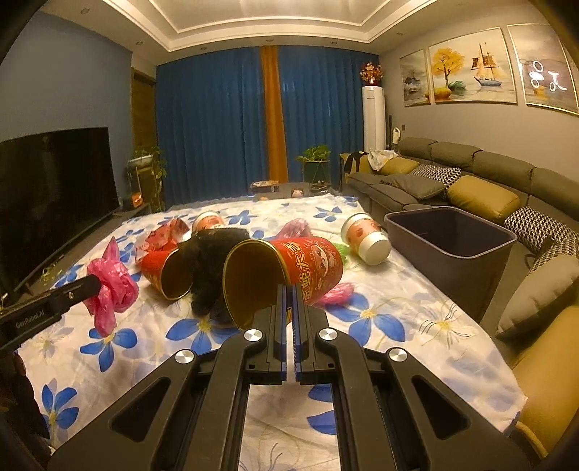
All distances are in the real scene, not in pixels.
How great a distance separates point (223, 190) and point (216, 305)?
3.296m

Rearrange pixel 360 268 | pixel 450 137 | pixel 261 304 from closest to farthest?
pixel 261 304 < pixel 360 268 < pixel 450 137

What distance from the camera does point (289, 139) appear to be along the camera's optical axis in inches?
123.31

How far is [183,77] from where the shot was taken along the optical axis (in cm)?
252.1

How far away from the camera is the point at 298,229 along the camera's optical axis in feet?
0.893

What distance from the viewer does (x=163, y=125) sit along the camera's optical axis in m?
2.766

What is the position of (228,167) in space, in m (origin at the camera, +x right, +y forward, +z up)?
(-0.901, 3.189, 1.054)

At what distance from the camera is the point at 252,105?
287.5cm

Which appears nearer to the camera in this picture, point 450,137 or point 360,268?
point 360,268

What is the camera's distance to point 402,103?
2.502 meters

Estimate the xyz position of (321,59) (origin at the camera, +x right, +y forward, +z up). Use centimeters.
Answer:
(52.9, 265.6, 275.5)

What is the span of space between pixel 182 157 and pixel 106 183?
169.3 cm

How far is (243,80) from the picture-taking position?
2.690m

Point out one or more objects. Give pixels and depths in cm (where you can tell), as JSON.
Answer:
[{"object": "red paper tub", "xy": [290, 268], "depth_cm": 13.2}, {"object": "dark grey bin", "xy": [452, 236], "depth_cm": 44.7}, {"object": "television", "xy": [54, 188]}, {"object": "sofa", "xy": [502, 168]}]

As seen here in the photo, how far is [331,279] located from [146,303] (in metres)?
0.288

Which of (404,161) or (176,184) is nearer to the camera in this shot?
(404,161)

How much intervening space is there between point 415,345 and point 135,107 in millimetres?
3436

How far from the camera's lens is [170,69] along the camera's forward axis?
7.921 feet
